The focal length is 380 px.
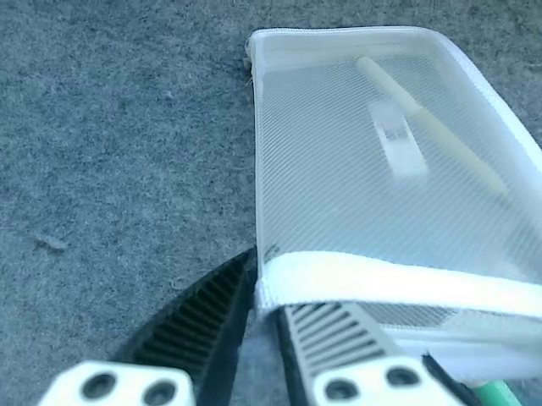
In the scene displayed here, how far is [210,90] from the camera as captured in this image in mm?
268

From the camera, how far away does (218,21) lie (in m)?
0.271

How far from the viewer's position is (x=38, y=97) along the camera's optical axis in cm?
28.4

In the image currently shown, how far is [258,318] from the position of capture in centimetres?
11.0

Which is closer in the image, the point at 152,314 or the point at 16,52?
the point at 152,314

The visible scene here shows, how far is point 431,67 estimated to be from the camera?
243 millimetres

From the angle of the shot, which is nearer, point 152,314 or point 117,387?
point 117,387

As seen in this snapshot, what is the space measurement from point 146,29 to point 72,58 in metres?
0.060

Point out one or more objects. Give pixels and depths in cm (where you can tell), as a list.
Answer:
- pale pen (440, 130): 23.1 cm
- mesh pouch (339, 187)

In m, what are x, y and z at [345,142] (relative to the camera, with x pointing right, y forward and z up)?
(0.045, 0.231, 0.037)

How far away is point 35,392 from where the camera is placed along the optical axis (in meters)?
0.261

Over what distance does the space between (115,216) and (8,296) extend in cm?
9.6

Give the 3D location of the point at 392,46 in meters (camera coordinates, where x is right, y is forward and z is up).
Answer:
(0.079, 0.249, 0.101)

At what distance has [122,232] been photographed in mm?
265

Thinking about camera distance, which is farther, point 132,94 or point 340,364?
point 132,94

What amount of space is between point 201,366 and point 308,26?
0.243 m

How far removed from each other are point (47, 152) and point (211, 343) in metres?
0.250

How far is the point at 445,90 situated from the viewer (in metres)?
0.239
